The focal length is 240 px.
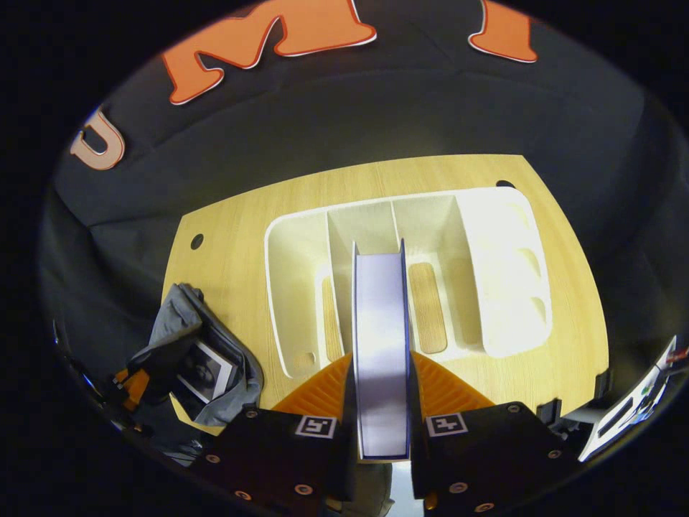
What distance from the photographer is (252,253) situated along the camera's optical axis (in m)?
0.53

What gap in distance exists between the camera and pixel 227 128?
369 millimetres

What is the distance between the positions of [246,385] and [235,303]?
0.681 feet

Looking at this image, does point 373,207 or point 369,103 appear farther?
point 369,103

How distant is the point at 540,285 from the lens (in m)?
0.19

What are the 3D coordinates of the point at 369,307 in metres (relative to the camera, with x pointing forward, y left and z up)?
(0.140, -0.015, -0.035)

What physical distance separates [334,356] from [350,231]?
245mm

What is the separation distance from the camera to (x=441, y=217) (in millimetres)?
288

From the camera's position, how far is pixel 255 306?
18.21 inches

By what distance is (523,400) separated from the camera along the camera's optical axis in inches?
9.24

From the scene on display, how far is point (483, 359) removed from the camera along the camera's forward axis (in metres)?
0.30

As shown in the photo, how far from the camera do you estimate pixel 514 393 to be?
9.75 inches

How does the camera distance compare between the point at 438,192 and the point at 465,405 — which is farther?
the point at 438,192

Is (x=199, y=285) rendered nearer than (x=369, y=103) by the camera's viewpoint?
No

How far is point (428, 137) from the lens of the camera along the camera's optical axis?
445 millimetres

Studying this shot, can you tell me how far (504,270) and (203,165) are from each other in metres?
0.67

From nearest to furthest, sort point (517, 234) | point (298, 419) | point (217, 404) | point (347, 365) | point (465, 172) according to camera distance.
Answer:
point (298, 419), point (347, 365), point (517, 234), point (217, 404), point (465, 172)

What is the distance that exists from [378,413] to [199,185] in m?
0.71

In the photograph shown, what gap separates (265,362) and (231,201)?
1.737 feet

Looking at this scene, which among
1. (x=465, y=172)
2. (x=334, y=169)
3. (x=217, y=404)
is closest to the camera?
(x=217, y=404)

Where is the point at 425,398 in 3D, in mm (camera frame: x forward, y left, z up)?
(82, -35, -73)

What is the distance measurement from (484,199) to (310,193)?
0.43 m

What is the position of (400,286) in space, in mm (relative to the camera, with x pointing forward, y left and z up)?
(142, -36, -20)
